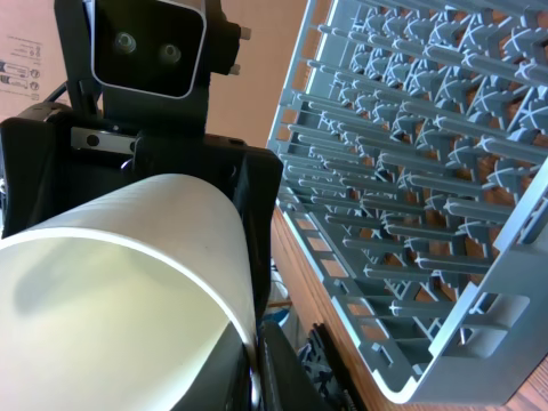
**Give me the depth of the point at [384, 372].
(A) 601 millimetres
(B) 336 millimetres
(C) 188 millimetres**
(B)

**What is the distance between the point at [203, 369] and the point at [419, 238], measured point to point?
(A) 673 millimetres
(B) 345 millimetres**
(B)

**So how far away from us is the point at [297, 264] in this picture?
(A) 1619 millimetres
(B) 3537 millimetres
(C) 7728 millimetres
(D) 741 millimetres**
(D)

**Could you work out the distance between the point at [426, 249] and the point at [364, 82]?
(A) 220 millimetres
(B) 74 millimetres
(C) 128 millimetres
(D) 380 millimetres**
(A)

**please estimate depth for the point at [419, 238]
(A) 761 millimetres
(B) 534 millimetres
(C) 375 millimetres
(D) 263 millimetres**
(C)

